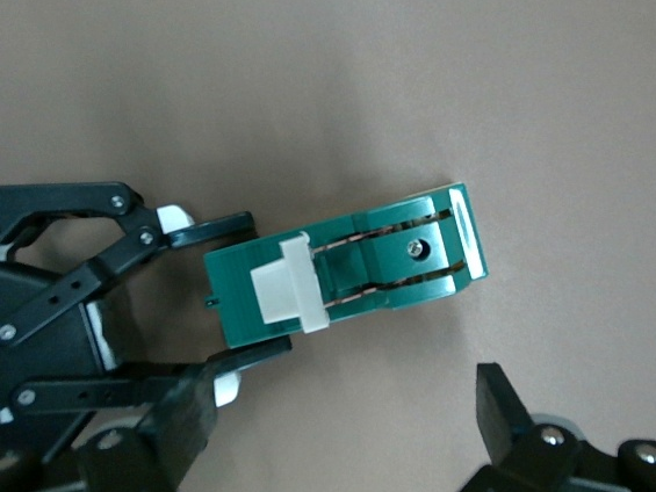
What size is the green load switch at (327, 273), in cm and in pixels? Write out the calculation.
Physical size ~ 12.1 cm
Edge pixels: (209, 306), (476, 232)
Size in the image = sqrt((476 - 209)**2 + (306 - 232)**2) = 277 px
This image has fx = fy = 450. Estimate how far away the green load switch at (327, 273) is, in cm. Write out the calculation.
Depth = focal length * physical size / size in the image = 450 * 12.1 / 277 = 19.7 cm
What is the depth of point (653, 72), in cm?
22.4
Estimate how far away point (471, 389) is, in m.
0.226
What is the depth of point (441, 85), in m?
0.224
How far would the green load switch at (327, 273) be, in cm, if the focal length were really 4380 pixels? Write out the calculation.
Depth = focal length * physical size / size in the image = 4380 * 12.1 / 277 = 191.3 cm
